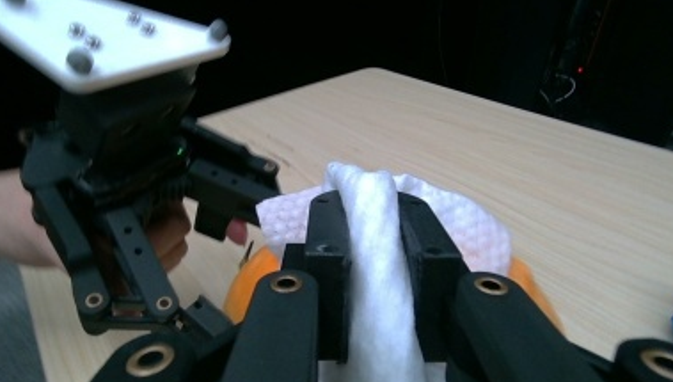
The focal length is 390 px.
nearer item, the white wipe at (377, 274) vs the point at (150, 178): the white wipe at (377, 274)
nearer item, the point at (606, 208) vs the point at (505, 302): the point at (505, 302)
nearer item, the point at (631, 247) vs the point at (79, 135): the point at (79, 135)
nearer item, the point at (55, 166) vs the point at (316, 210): the point at (316, 210)
